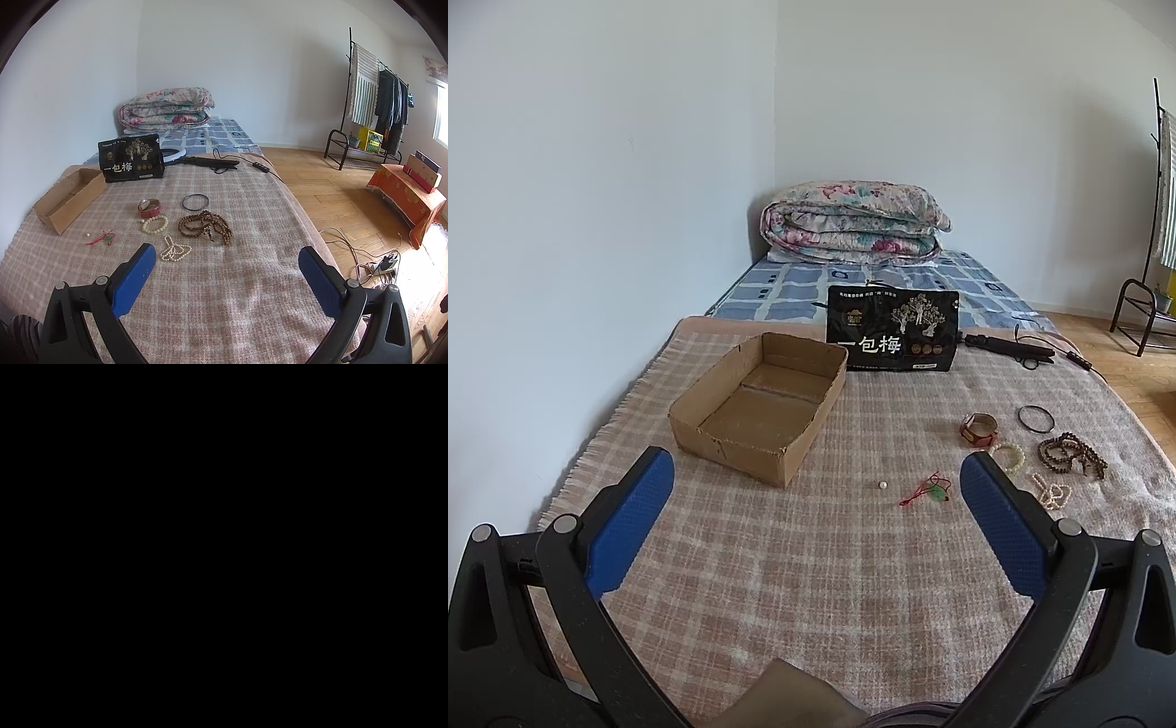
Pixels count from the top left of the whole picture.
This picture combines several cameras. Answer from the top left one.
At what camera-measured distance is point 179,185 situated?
51.8 centimetres

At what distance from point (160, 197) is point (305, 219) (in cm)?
40.1

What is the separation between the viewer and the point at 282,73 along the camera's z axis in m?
1.427

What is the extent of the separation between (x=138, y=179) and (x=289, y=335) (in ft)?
1.969

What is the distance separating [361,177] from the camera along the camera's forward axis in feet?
4.720

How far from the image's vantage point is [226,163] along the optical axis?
0.623 metres

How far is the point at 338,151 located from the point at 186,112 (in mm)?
1935

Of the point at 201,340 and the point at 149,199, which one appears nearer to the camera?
the point at 201,340

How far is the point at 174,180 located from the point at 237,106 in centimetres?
139.6

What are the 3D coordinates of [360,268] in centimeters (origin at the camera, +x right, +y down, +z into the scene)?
(65.4, 36.0, 58.4)

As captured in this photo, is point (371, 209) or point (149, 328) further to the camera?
point (371, 209)

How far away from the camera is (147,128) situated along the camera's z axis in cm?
116.5

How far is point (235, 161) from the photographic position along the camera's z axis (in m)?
0.629

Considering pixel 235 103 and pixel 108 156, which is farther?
pixel 235 103

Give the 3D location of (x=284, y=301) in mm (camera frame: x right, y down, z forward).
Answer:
(99, 179, 237)

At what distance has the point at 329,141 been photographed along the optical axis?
1654mm

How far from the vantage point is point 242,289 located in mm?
257
